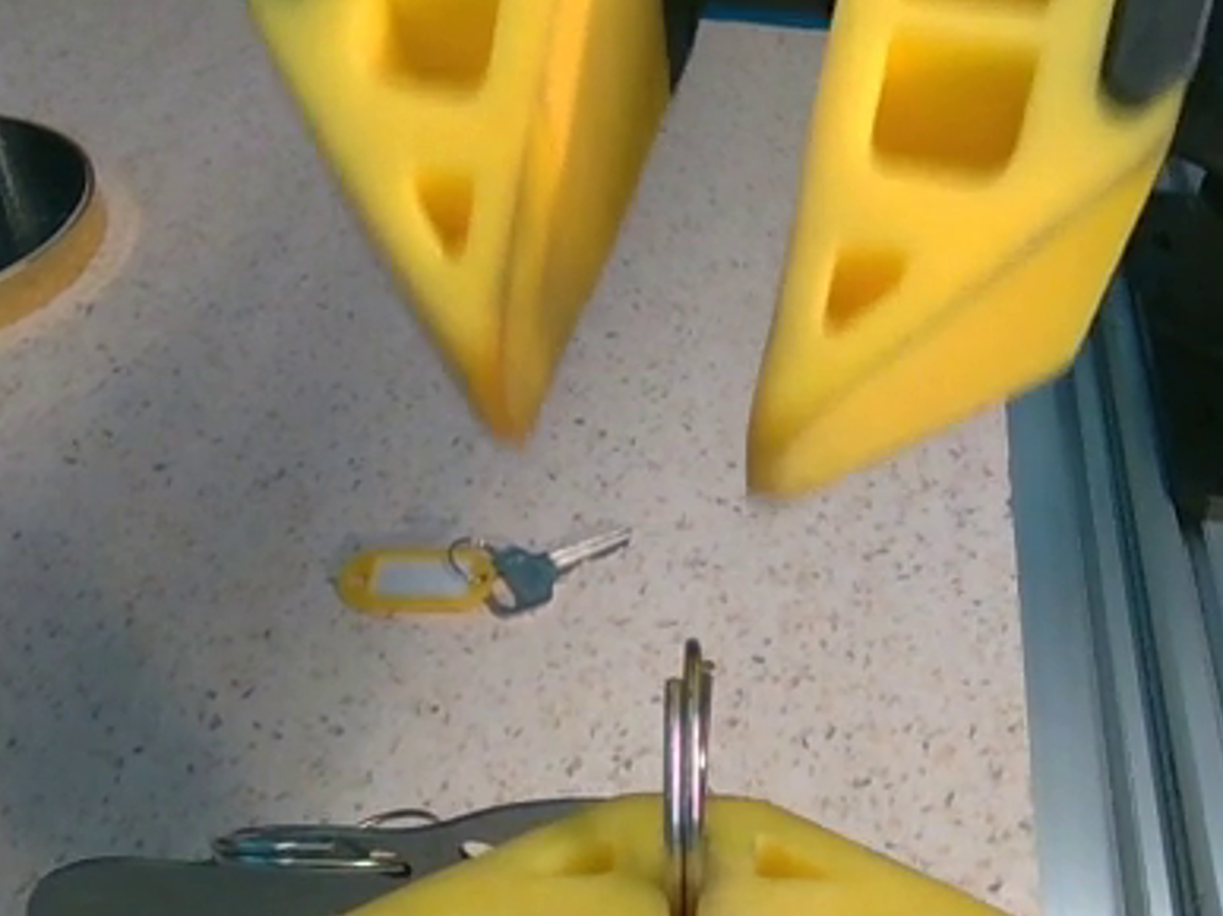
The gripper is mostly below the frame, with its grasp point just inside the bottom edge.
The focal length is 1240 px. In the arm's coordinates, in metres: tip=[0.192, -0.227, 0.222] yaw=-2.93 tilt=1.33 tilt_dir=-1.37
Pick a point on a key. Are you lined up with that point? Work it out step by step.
Key: at (526, 573)
Going straight down, the gripper lands: below the picture
Gap right in the picture ≈ -0.045 m
Gap up in the picture ≈ 0.213 m
Picture right, in the arm's axes = (cos(yaw), sin(yaw)) = (cos(-2.93), sin(-2.93)) = (-0.978, -0.210)
Picture up, in the arm's axes = (-sin(yaw), cos(yaw)) = (0.210, -0.978)
Move = gap right * picture right + gap up * picture up = -0.045 * (-0.978, -0.210) + 0.213 * (0.210, -0.978) = (0.089, -0.199) m
New position = tip + move = (0.192, -0.227) + (0.089, -0.199) = (0.281, -0.426) m
Length of the move = sqrt(0.089^2 + (-0.199)^2) = 0.218 m
Lined up (within 0.02 m)? 0.218 >= 0.02, so no
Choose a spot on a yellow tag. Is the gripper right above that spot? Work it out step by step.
Yellow tag: at (428, 579)
Going straight down, the gripper lands: below the picture
Gap right in the picture ≈ -0.075 m
Gap up in the picture ≈ 0.211 m
Picture right, in the arm's axes = (cos(yaw), sin(yaw)) = (cos(-2.93), sin(-2.93)) = (-0.978, -0.210)
Picture up, in the arm's axes = (-sin(yaw), cos(yaw)) = (0.210, -0.978)
Move = gap right * picture right + gap up * picture up = -0.075 * (-0.978, -0.210) + 0.211 * (0.210, -0.978) = (0.118, -0.191) m
New position = tip + move = (0.192, -0.227) + (0.118, -0.191) = (0.310, -0.418) m
Length of the move = sqrt(0.118^2 + (-0.191)^2) = 0.225 m
Lined up (within 0.02 m)? 0.225 >= 0.02, so no
